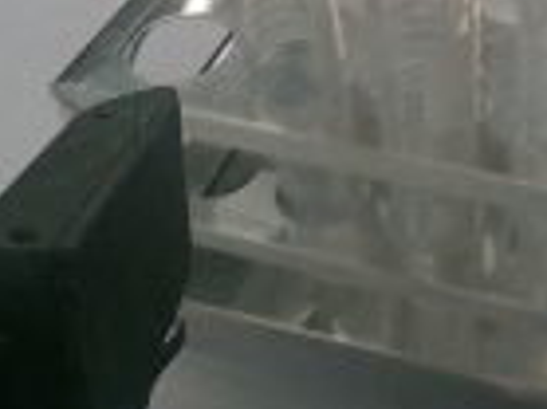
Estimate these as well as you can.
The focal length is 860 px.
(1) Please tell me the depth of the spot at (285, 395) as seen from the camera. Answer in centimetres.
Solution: 18.8 cm
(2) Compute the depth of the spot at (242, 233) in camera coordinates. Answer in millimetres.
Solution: 162 mm
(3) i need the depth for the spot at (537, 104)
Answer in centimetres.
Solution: 11.5 cm
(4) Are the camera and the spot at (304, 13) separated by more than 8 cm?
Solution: Yes
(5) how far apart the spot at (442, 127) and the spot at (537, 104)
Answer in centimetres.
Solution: 1.6 cm
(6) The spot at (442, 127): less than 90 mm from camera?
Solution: No
